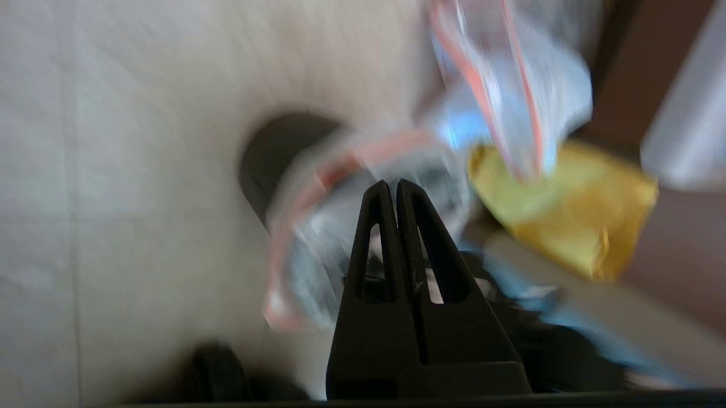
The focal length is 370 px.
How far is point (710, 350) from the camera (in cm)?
62.8
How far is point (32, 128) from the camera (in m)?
0.428
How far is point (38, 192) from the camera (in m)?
0.455
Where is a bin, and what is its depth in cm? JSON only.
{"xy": [272, 153], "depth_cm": 48.6}
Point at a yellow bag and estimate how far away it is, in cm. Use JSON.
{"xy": [567, 226], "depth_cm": 74.5}
